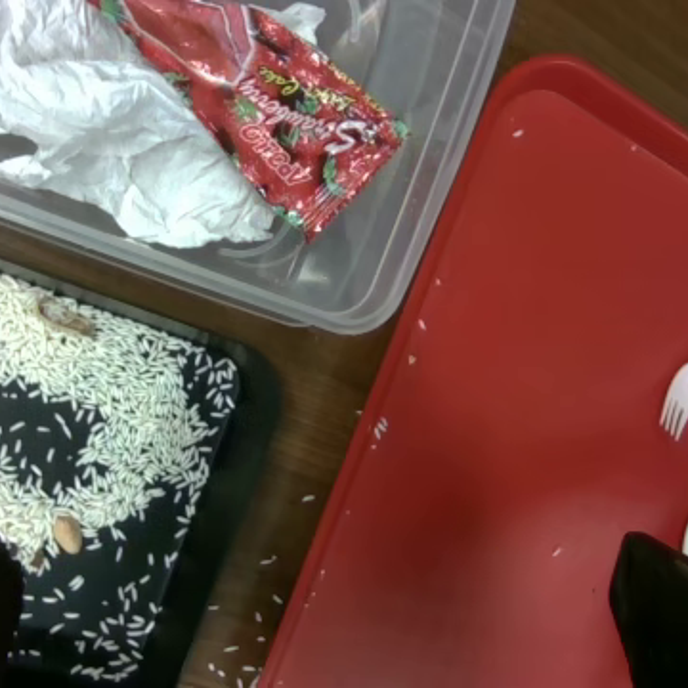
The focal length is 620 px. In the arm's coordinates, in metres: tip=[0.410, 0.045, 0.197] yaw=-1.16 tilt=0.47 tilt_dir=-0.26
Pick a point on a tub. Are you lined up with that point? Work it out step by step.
Tub: pixel (440, 174)
Where the gripper would land: (182, 379)
Gap right in the picture: about 0.126 m
Gap up in the picture: about 0.100 m
Picture right, in the arm's axes = (cos(yaw), sin(yaw)) = (cos(-1.16), sin(-1.16)) = (0.399, -0.917)
Picture up, in the arm's axes = (-sin(yaw), cos(yaw)) = (0.917, 0.399)
Move = gap right * picture right + gap up * picture up = 0.126 * (0.399, -0.917) + 0.100 * (0.917, 0.399) = (0.142, -0.076) m
Target = tip + move = (0.410, 0.045) + (0.142, -0.076) = (0.552, -0.031) m
Distance to move = sqrt(0.142^2 + (-0.076)^2) = 0.161 m
Lined up (within 0.02 m)? 0.161 >= 0.02, so no
